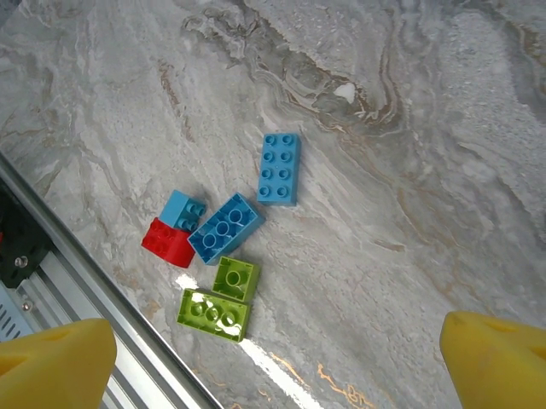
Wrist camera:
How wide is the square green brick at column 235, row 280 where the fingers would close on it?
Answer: It's about 3.5cm across.
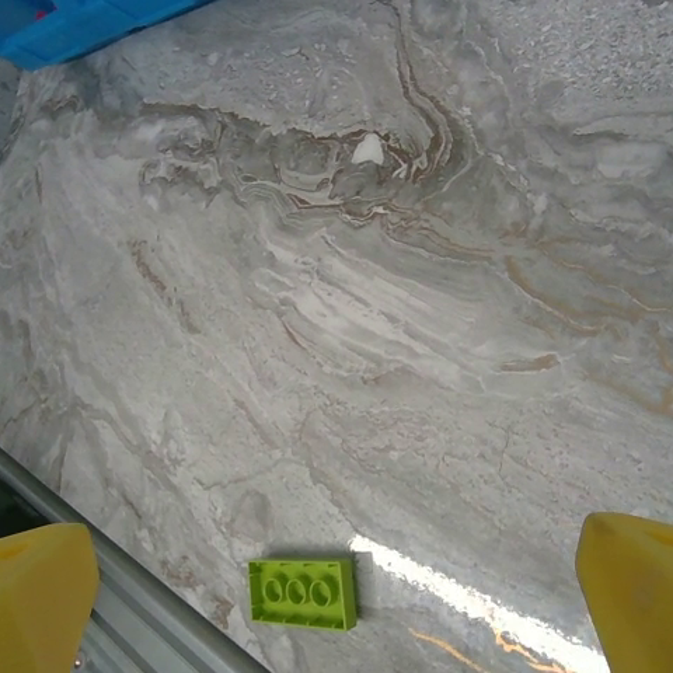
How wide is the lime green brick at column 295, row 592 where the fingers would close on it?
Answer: It's about 3.2cm across.
